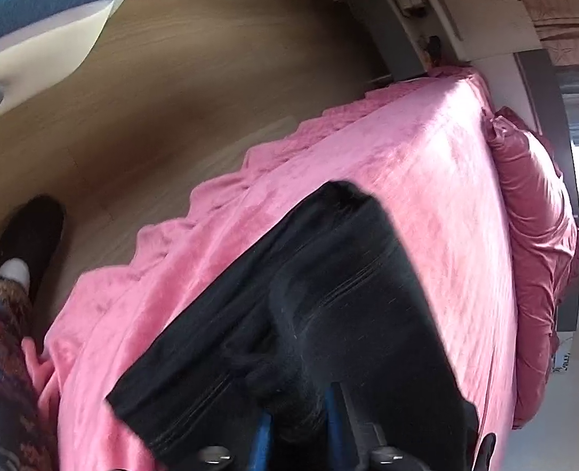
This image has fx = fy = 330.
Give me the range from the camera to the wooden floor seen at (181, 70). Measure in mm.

675 millimeters

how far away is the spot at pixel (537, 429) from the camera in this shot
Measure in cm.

153 centimeters

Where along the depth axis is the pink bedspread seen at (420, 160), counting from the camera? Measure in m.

0.39 meters

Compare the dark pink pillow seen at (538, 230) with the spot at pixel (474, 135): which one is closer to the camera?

the spot at pixel (474, 135)

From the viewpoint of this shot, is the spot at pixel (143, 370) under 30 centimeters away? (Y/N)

Y

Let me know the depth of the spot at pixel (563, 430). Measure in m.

1.38 meters

